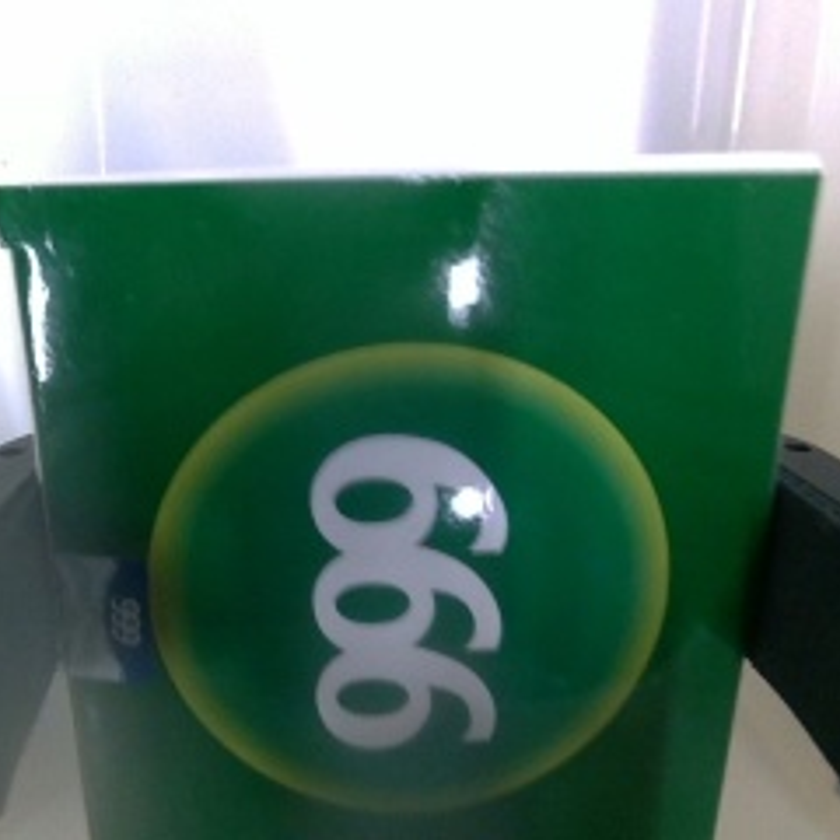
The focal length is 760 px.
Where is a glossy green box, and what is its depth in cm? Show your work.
Location: (411, 386)
Edges: (47, 498), (768, 498)
Size in pixels = 768 - 47 = 721 px
True size ≈ 7.2 cm
Depth = focal length · true size / size in pixels = 760 · 7.2 / 721 = 7.6 cm
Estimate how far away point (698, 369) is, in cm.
7.0
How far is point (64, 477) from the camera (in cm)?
7.5
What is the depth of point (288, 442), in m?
0.071
